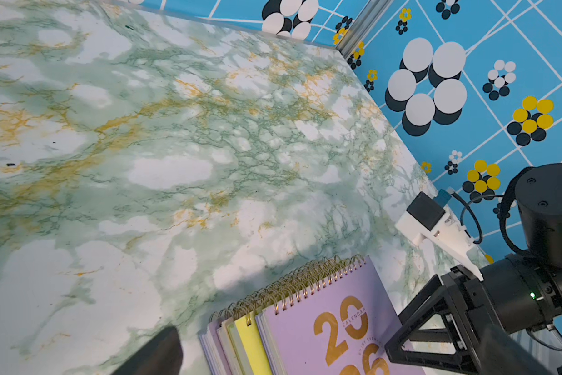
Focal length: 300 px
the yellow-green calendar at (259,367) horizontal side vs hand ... left
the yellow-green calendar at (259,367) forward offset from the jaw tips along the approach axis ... 3.2in
